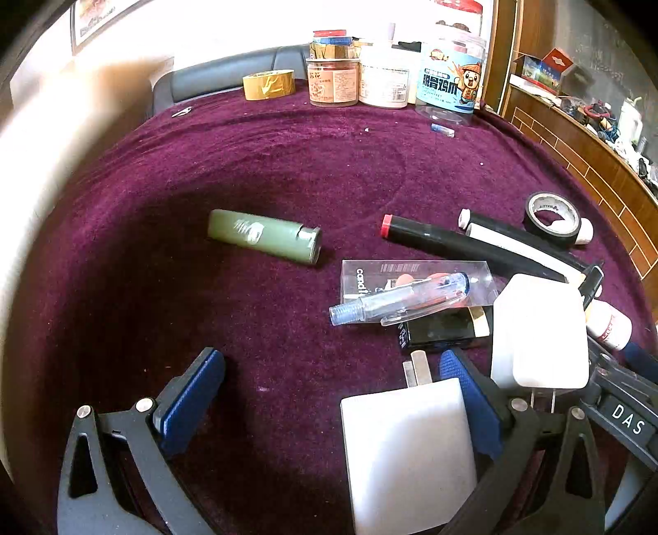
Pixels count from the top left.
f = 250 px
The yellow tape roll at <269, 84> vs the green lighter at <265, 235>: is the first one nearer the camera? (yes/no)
no

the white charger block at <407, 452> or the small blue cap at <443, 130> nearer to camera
the white charger block

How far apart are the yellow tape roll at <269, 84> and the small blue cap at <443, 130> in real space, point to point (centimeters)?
32 centimeters

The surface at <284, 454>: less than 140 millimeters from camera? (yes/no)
yes

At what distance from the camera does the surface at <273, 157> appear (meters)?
0.22 meters

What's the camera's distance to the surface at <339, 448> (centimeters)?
9 centimeters

